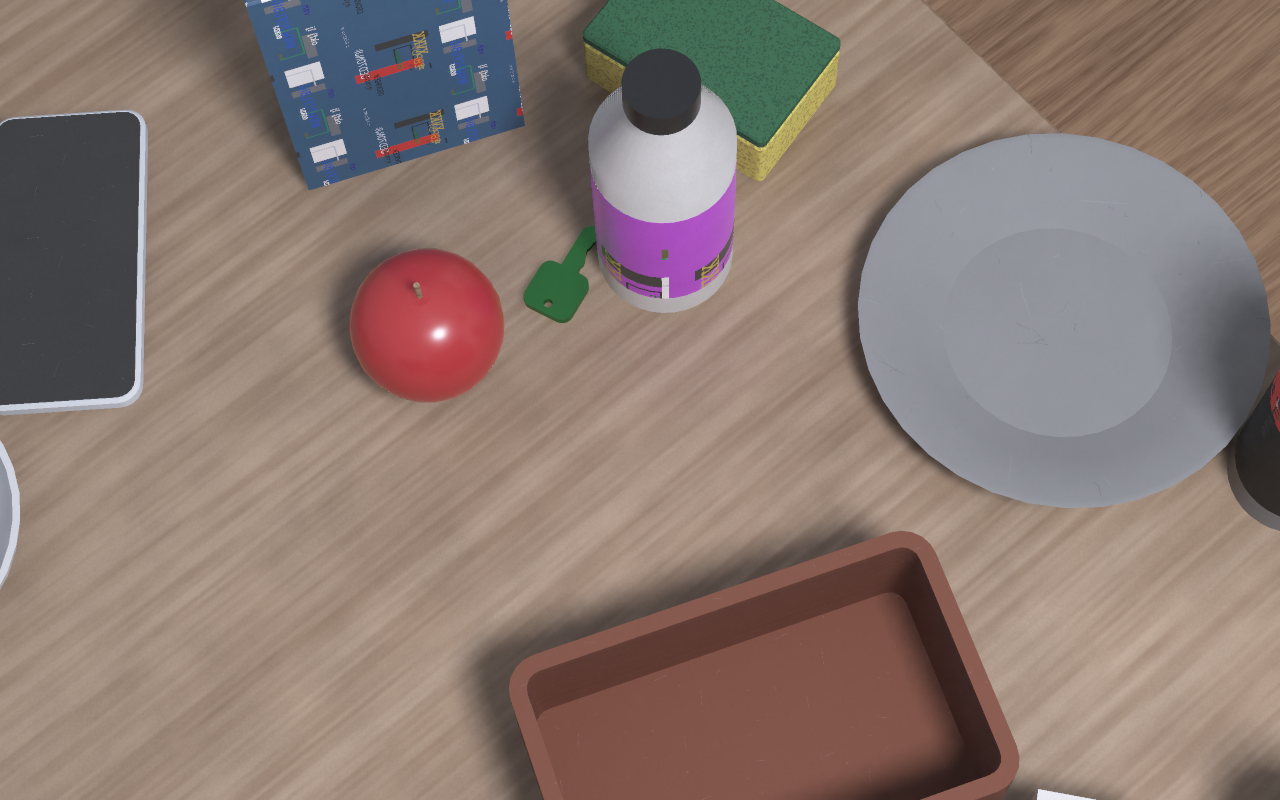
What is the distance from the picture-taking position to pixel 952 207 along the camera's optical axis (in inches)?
38.18

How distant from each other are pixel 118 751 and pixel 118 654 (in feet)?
0.132

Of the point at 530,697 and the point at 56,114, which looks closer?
the point at 530,697

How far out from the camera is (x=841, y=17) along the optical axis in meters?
1.022

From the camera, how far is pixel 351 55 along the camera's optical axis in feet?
2.976

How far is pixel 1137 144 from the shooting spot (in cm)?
176.2

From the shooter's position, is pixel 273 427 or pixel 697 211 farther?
pixel 273 427

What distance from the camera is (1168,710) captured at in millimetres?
900

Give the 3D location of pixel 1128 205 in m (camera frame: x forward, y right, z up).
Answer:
(0.971, 0.210, 0.084)

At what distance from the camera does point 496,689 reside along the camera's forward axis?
0.909 m

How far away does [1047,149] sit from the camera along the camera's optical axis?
97.3cm

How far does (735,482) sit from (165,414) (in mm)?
243

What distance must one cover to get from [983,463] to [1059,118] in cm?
90.5

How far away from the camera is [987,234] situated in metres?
0.973

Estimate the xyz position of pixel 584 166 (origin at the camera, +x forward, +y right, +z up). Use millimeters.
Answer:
(996, -24, 103)

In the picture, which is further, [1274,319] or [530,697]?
[1274,319]

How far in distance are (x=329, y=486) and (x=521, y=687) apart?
14.7cm
